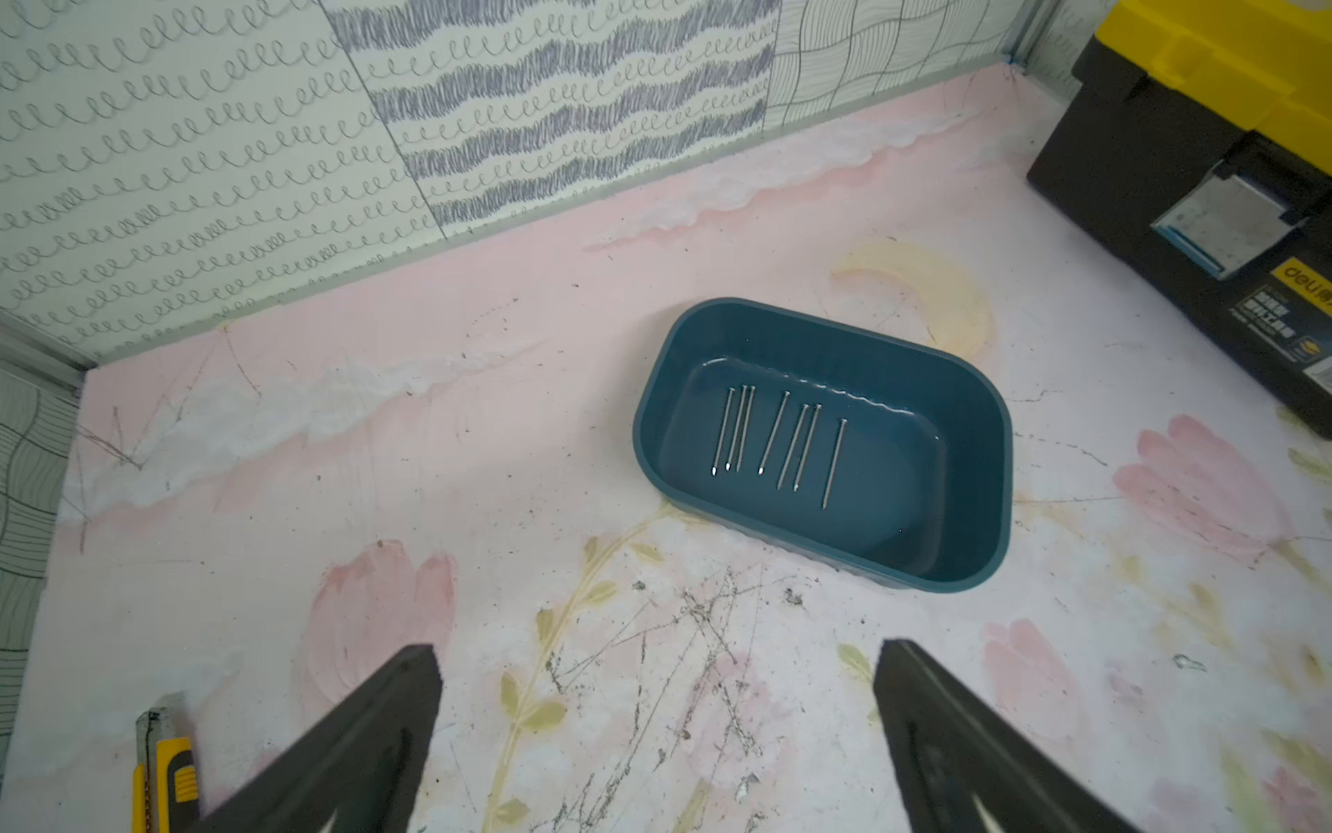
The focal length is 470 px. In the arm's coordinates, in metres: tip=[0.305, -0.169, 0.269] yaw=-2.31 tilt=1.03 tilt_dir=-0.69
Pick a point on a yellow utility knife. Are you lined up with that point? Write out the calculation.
Yellow utility knife: at (161, 771)
Going straight down, the gripper lands at: (690, 707)
Error right in the image ≈ -0.331 m
Error up in the image ≈ -0.031 m
Image right, in the arm's axes = (cos(yaw), sin(yaw)) = (cos(-2.31), sin(-2.31)) = (-0.674, -0.739)
Image up, in the arm's axes = (-sin(yaw), cos(yaw)) = (0.739, -0.674)
Move = error right × image right + error up × image up = -0.331 × (-0.674, -0.739) + (-0.031) × (0.739, -0.674) = (0.200, 0.266) m
Target = tip + move = (0.305, -0.169) + (0.200, 0.266) = (0.505, 0.097) m
Distance to move = √(0.200² + 0.266²) = 0.333 m
Lined up (within 0.02 m)? 0.333 ≥ 0.02, so no
